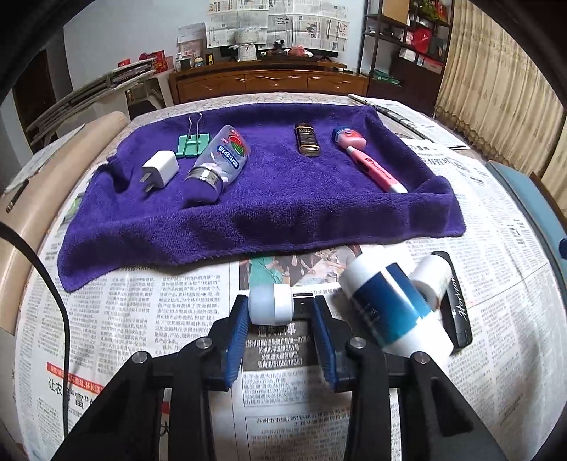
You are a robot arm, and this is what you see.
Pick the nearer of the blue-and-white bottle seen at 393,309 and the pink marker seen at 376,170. The blue-and-white bottle
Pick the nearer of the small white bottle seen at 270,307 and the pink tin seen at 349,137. The small white bottle
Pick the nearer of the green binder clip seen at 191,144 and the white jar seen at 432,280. The white jar
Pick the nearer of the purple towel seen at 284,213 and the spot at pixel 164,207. The purple towel seen at 284,213
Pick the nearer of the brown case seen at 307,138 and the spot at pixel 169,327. The spot at pixel 169,327
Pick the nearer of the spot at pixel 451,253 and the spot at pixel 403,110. The spot at pixel 451,253
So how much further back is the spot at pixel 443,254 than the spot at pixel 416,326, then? 5.4 cm
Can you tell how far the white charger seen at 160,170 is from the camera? 17.3 cm
